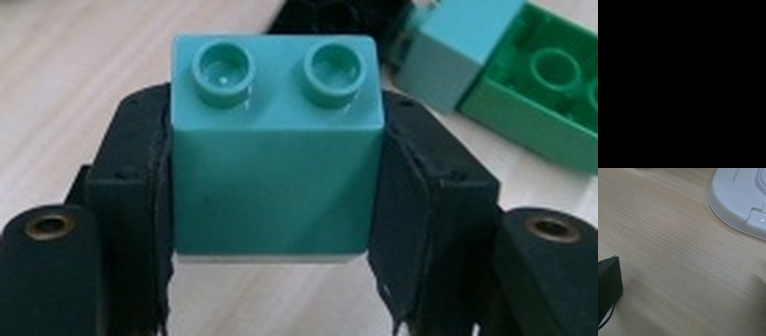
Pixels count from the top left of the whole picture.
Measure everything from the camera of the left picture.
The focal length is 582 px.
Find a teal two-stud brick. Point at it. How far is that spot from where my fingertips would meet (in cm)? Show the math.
Where the fingertips would meet: at (267, 145), depth ~ 11.4 cm
Teal two-stud brick: at (273, 147), depth ~ 9.1 cm
Ahead = object depth - fingertip depth = 9.1 - 11.4 = -2.3 cm
Right of the fingertips ~ -0.1 cm
Down from the fingertips ~ -0.1 cm
Distance = sqrt(ahead**2 + right**2 + down**2) = sqrt((-2.3)**2 + (-0.1)**2 + (-0.1)**2) = 2.3 cm
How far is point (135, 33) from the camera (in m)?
0.198
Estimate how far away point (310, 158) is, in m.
0.091
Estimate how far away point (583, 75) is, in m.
0.167
